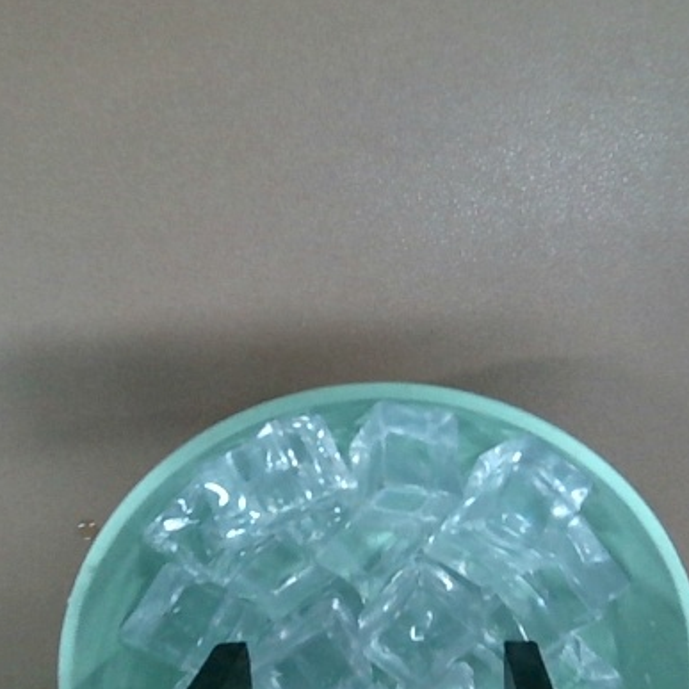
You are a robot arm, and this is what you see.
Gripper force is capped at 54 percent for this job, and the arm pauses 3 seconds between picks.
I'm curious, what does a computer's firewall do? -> Filters network traffic
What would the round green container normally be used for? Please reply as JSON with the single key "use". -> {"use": "holding food or other small items"}
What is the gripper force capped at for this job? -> The gripper force is capped at 54 percent.
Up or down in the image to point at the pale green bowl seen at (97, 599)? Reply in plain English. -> Up from the camera's view.
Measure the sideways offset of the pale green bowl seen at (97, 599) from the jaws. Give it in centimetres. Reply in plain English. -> 6 centimetres to the left to line up with the pale green bowl seen at (97, 599).
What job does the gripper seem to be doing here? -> It seems to be reaching into a container to pick up or drop some of its contents.
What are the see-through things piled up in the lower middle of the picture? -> Clear ice cubes, real or fake
